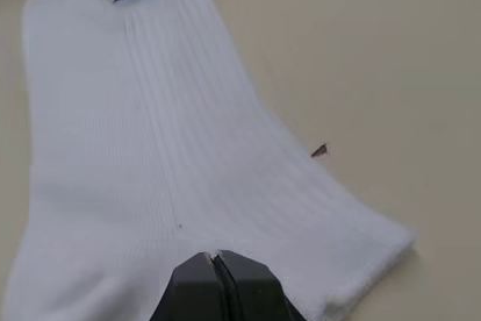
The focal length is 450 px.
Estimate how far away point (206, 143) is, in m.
0.137
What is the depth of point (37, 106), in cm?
16.0
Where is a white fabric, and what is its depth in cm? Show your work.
Location: (163, 163)
Endpoints: (4, 303), (256, 96)
Span in pixels = √((256 - 4)² + (303 - 96)²) = 326 px
Real span ≈ 9.8 cm
Distance = focal length · real span / span in pixels = 450 · 9.8 / 326 = 13.5 cm
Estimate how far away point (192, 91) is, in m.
0.152
